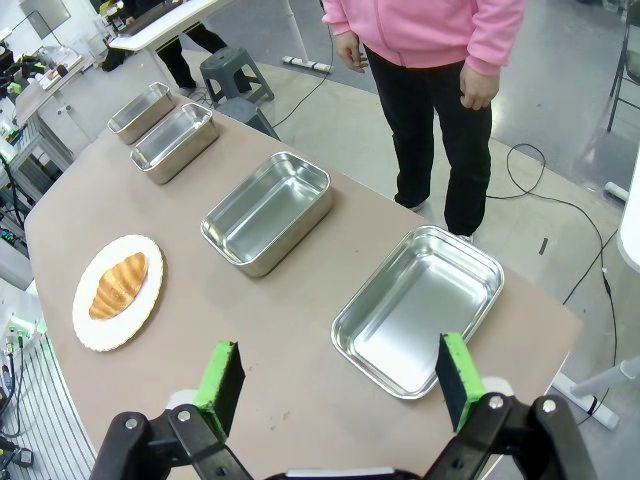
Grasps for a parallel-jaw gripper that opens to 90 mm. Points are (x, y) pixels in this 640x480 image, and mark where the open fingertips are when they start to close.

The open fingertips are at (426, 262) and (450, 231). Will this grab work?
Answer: Yes

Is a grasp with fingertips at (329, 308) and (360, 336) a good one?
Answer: No

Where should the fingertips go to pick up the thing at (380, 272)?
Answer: [[386, 247], [428, 265]]

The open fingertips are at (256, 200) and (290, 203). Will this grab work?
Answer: No

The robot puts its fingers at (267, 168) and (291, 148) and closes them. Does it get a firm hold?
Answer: No

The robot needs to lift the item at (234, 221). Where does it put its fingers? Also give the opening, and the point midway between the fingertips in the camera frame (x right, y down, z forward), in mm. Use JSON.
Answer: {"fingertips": [[226, 277], [246, 257]], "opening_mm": 40, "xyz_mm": [-118, 28, 496]}

